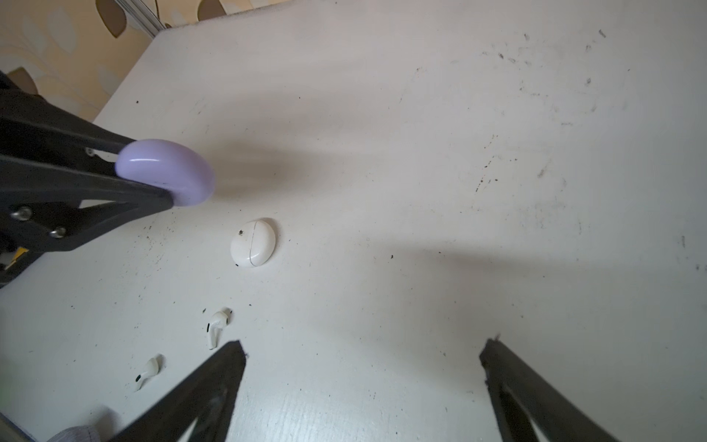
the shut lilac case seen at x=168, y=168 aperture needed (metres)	0.027
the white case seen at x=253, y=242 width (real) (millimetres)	49
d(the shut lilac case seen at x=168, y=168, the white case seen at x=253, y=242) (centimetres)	13.1
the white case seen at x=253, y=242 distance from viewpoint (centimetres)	26.0
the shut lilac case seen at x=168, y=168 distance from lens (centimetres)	14.0
